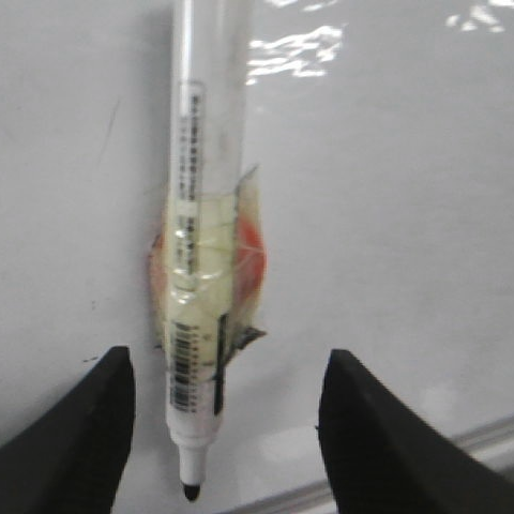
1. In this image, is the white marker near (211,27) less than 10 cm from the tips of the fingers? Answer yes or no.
Yes.
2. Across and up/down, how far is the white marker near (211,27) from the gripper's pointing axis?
0.3 cm left, then 7.3 cm up.
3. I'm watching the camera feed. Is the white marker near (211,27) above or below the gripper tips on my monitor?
Above.
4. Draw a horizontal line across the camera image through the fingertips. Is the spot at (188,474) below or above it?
Below.
